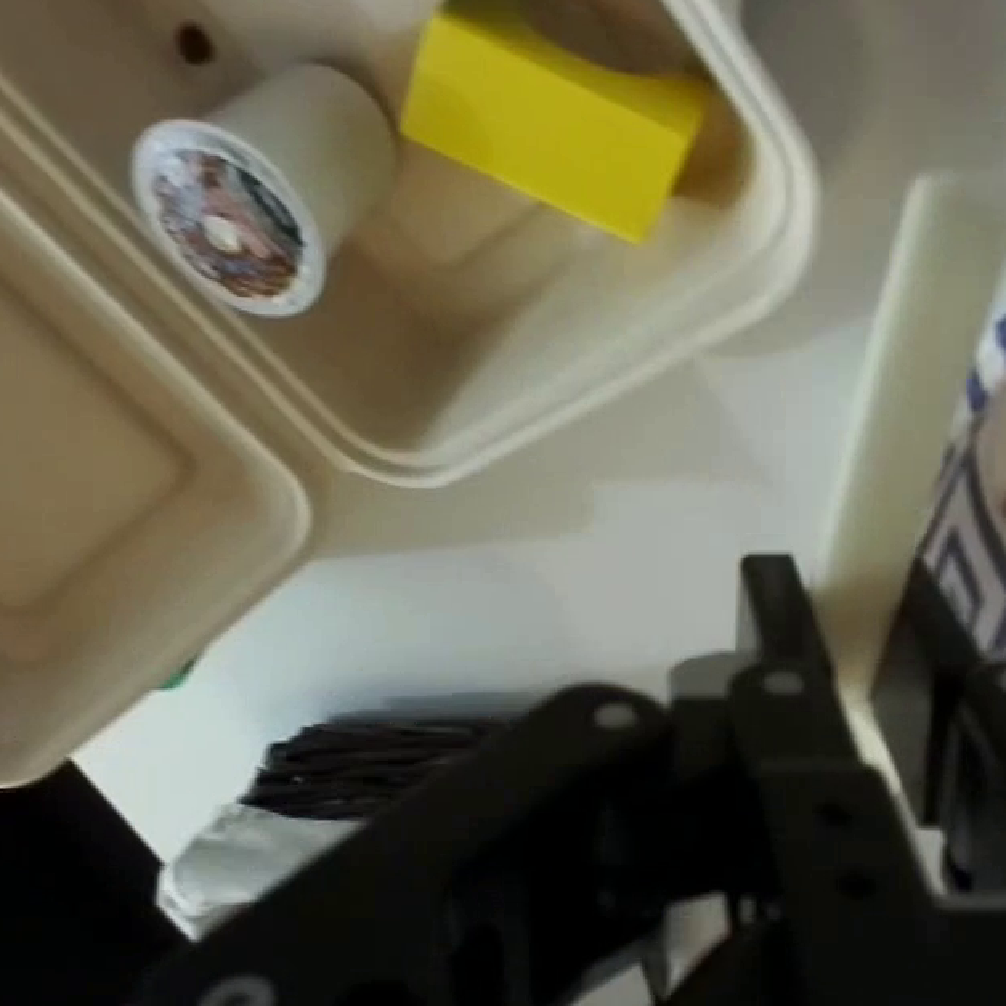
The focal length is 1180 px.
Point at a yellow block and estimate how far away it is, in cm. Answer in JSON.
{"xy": [575, 129], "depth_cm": 25.1}
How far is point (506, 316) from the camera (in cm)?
31.7
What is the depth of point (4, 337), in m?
0.327
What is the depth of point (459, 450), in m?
0.307
